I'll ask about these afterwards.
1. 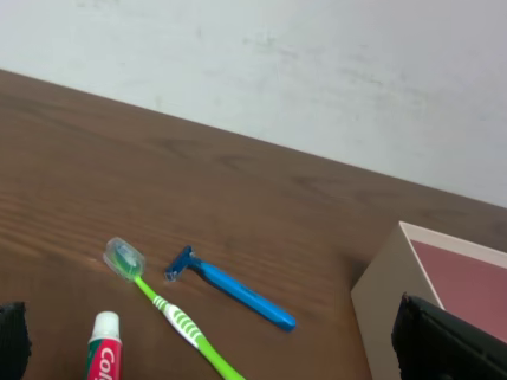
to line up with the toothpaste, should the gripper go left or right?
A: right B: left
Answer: B
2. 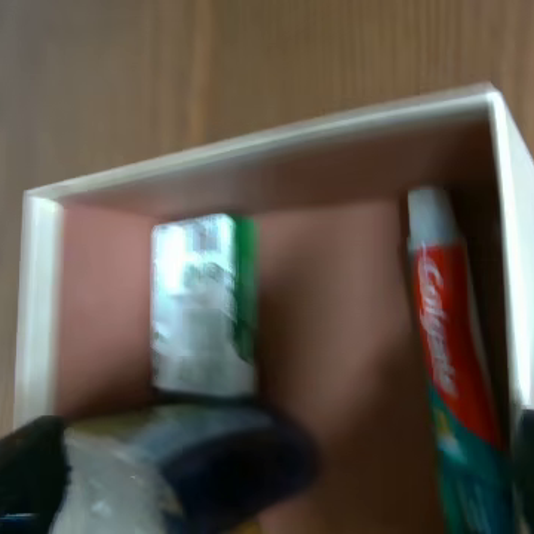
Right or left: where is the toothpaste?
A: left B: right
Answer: B
